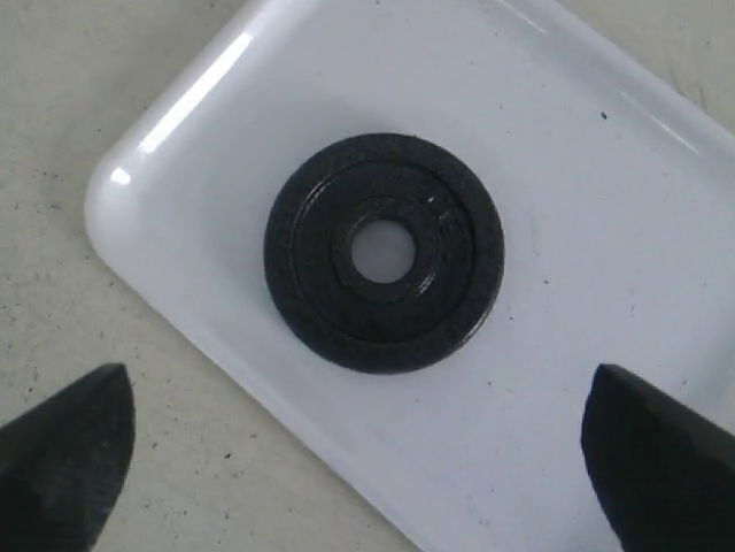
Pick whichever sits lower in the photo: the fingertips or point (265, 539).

Point (265, 539) is lower in the photo.

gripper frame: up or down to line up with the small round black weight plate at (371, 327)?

It's down in the gripper's frame.

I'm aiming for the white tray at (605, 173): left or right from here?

I'm going with right.

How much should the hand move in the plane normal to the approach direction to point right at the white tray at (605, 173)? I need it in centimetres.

Go 10.1 centimetres right and 2.0 centimetres up.

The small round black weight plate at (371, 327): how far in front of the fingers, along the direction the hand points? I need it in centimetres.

Around 9.1 centimetres forward.

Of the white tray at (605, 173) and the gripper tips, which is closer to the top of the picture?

The white tray at (605, 173) is closer to the top edge than the gripper tips.

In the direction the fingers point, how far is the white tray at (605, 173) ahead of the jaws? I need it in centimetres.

13.0 centimetres.

